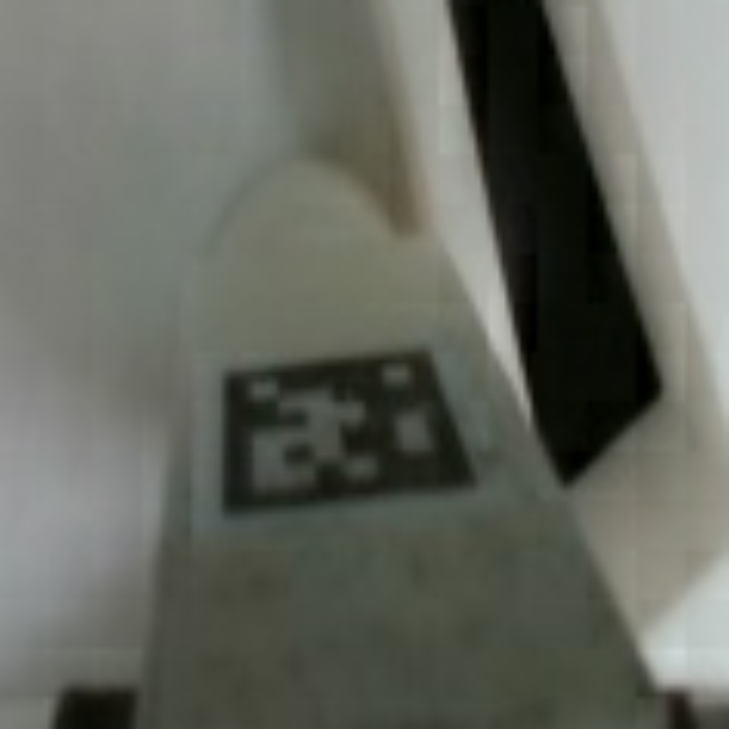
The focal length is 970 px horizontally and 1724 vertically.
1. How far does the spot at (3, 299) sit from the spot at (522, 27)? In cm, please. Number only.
7.6
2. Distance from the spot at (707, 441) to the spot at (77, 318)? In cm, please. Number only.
8.6
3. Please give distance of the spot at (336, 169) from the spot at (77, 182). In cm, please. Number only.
3.9
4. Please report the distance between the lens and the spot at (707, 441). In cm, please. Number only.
13.2
